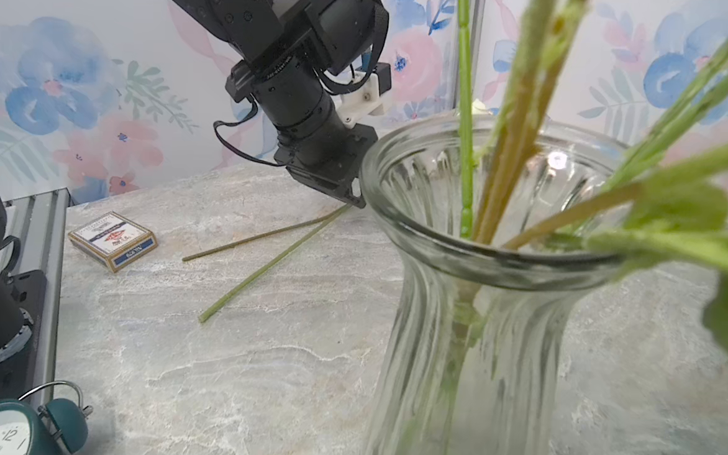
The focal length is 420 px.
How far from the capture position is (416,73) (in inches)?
32.52

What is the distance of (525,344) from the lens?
0.148 meters

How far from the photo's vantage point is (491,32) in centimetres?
79.5

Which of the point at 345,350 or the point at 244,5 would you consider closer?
the point at 244,5

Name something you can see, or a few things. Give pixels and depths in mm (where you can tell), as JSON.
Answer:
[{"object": "small card box", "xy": [112, 238], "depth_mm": 466}, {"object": "clear ribbed glass vase", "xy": [473, 367]}]

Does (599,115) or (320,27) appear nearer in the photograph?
(320,27)

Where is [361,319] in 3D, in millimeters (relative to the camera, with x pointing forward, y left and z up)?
(389, 4, -82)

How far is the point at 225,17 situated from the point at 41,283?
339mm

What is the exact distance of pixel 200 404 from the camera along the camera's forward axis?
1.031 ft

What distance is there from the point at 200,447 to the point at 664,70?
663mm

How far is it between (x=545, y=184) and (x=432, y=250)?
0.274ft

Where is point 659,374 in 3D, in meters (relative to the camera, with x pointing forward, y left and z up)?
(0.340, -0.234, -0.111)

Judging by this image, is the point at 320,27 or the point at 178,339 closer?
the point at 320,27

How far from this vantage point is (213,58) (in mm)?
631

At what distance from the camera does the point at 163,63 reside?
60.0cm

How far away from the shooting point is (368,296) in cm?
41.4

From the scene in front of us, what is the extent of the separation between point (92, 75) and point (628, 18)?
2.374 feet

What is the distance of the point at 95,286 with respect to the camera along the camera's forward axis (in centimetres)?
42.8
